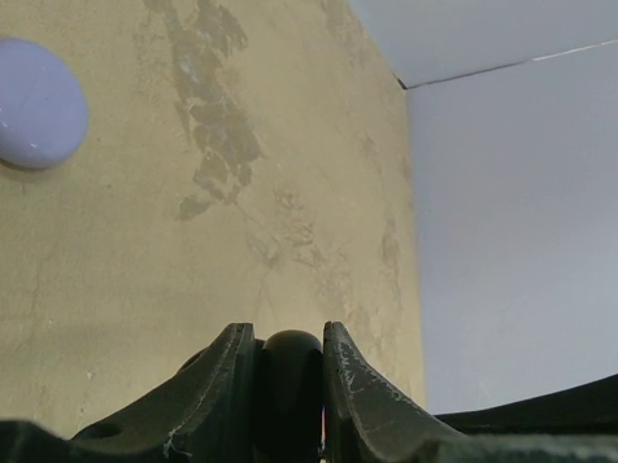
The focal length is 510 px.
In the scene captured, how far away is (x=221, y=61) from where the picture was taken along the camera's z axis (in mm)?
356

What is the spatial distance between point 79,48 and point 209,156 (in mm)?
105

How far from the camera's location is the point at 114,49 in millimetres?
265

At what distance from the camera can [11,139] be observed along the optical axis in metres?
0.189

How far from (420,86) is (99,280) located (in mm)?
784

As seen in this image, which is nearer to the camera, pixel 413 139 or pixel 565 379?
pixel 565 379

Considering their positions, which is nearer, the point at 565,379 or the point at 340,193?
the point at 340,193

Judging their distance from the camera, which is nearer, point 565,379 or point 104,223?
point 104,223

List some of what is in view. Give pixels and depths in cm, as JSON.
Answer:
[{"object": "pale lavender round disc", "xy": [24, 103], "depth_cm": 19.1}]

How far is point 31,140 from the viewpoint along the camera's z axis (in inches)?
7.65

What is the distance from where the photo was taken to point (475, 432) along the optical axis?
0.491 feet

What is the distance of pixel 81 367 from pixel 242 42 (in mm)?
267

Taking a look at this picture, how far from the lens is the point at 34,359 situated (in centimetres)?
20.2

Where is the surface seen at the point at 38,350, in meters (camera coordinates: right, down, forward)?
(-0.111, 0.049, 0.205)

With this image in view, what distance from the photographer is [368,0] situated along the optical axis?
0.675 m

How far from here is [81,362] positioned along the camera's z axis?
0.729 feet

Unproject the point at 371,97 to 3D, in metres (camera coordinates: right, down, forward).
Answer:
(0.085, -0.180, 0.686)

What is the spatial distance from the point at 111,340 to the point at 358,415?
190 millimetres
